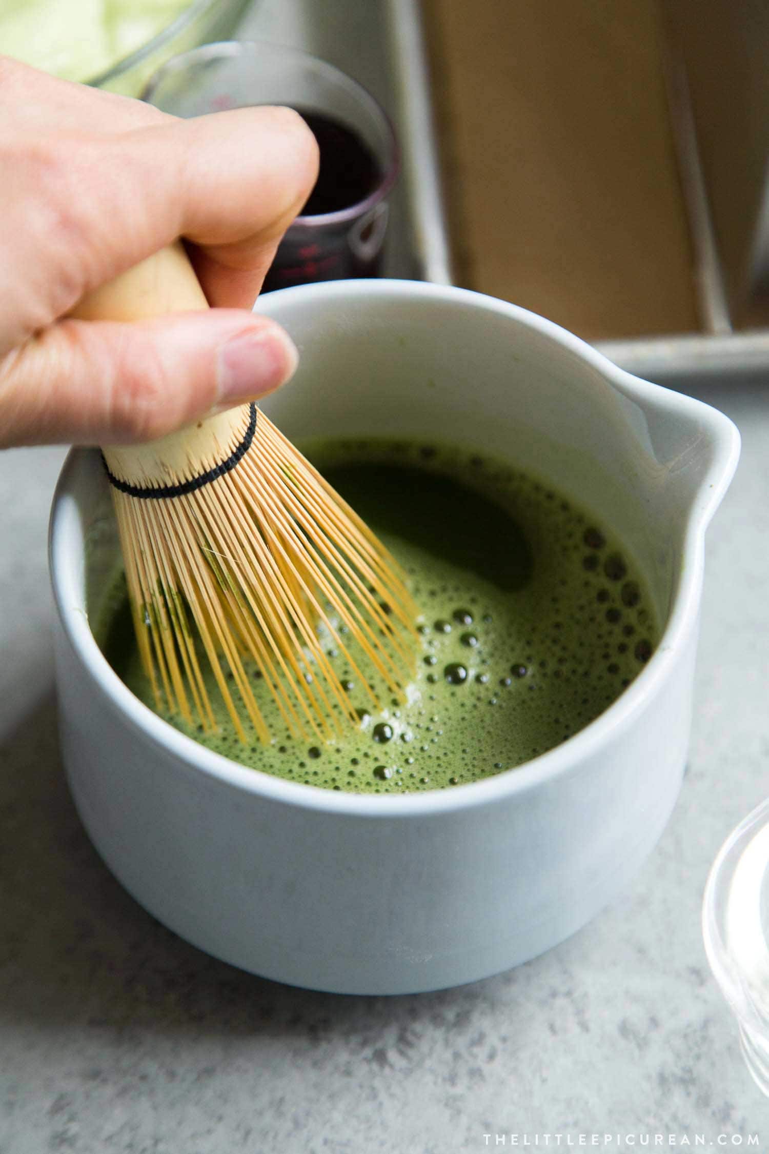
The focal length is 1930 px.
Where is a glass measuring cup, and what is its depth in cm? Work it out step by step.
Pixel: (332, 128)
Endpoints: (221, 43), (381, 269)
Apparent span = sqrt((381 - 221)^2 + (269 - 43)^2) = 277 px
True span: about 7.1 cm
Depth = focal length * true span / apparent span = 1930 * 7.1 / 277 = 49.5 cm
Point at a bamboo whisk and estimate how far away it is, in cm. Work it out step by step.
Pixel: (244, 556)
Endpoints: (113, 283), (331, 736)
Apparent span = sqrt((331 - 113)^2 + (736 - 283)^2) = 503 px
True span: about 9.8 cm
Depth = focal length * true span / apparent span = 1930 * 9.8 / 503 = 37.6 cm
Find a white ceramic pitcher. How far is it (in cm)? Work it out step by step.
Pixel: (443, 840)
Endpoints: (258, 973), (581, 344)
Apparent span = sqrt((581 - 258)^2 + (973 - 344)^2) = 707 px
True span: about 13.2 cm
Depth = focal length * true span / apparent span = 1930 * 13.2 / 707 = 36.0 cm
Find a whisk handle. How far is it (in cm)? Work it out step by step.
Pixel: (197, 437)
Endpoints: (144, 260), (183, 483)
Apparent span = sqrt((183 - 144)^2 + (483 - 260)^2) = 226 px
True span: about 4.0 cm
Depth = focal length * true span / apparent span = 1930 * 4.0 / 226 = 34.2 cm
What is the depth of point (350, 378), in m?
0.418
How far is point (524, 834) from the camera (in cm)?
34.2
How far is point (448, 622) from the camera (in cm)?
41.6
